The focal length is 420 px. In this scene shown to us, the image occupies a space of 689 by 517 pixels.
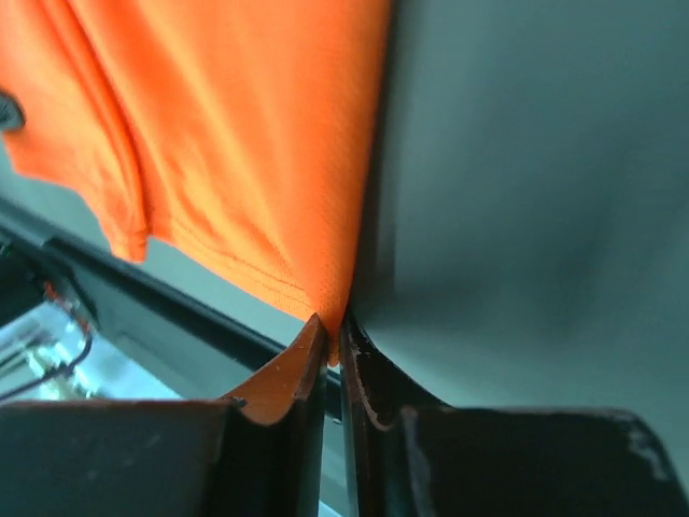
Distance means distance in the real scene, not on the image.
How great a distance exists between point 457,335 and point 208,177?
0.099 meters

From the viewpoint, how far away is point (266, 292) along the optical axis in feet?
0.529

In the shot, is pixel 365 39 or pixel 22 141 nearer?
pixel 365 39

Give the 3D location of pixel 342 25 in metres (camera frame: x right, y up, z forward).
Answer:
(0.000, 0.048, 0.086)

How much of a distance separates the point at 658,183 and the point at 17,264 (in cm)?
49.0

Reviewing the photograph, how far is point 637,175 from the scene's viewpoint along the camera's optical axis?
0.072 metres

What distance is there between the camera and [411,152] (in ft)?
0.315

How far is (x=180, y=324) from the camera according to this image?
0.889 ft

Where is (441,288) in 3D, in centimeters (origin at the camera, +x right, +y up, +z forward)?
(2.7, -0.7, 11.5)

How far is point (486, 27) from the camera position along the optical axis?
0.238 ft

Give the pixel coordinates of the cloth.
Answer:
(237, 129)

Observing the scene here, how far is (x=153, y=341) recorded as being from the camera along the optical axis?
326 mm

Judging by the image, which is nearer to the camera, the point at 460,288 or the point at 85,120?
the point at 460,288

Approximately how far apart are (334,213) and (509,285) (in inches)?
1.92

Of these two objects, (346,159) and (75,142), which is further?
(75,142)

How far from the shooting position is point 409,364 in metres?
0.145

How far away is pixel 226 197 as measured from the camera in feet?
0.483

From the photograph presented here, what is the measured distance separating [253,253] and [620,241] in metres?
0.113
